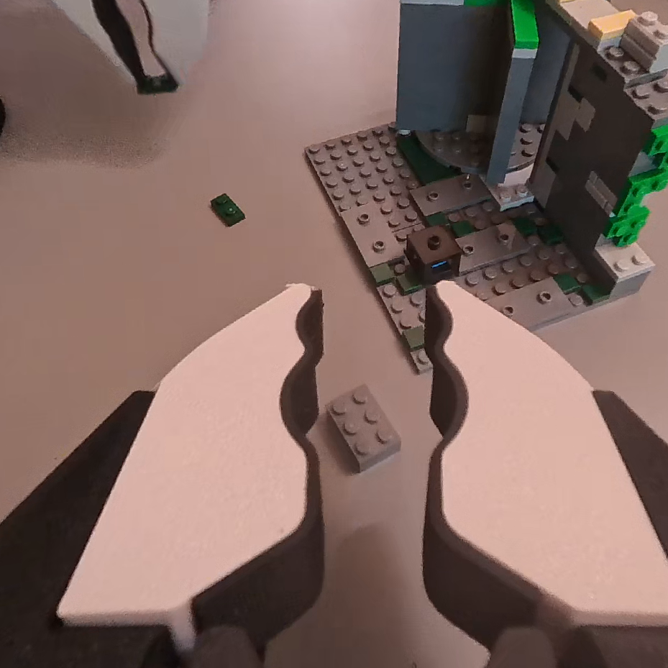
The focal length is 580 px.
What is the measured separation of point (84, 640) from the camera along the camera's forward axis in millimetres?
63

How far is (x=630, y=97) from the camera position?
0.17m

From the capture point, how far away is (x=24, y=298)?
242 mm

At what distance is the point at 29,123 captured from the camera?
0.982ft

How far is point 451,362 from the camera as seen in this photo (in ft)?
0.33

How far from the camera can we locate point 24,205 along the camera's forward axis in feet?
0.88

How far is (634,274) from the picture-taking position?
0.679 feet

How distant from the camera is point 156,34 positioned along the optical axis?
22.5 centimetres
